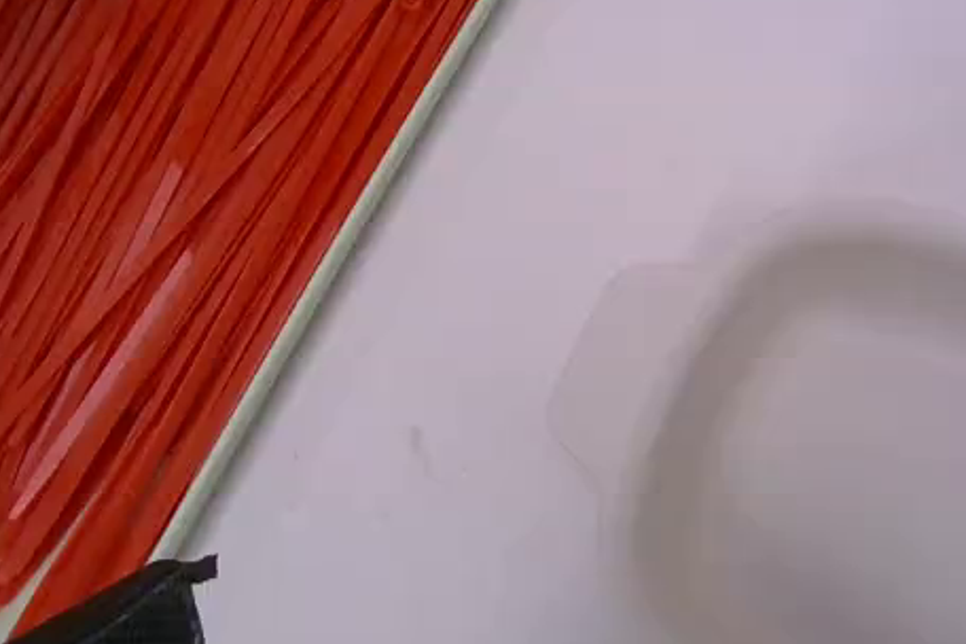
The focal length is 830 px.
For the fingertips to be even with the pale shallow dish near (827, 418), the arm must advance 14 cm.
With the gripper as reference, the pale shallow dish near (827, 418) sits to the right.
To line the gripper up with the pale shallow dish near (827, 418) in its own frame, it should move 7 cm to the right and 7 cm down.
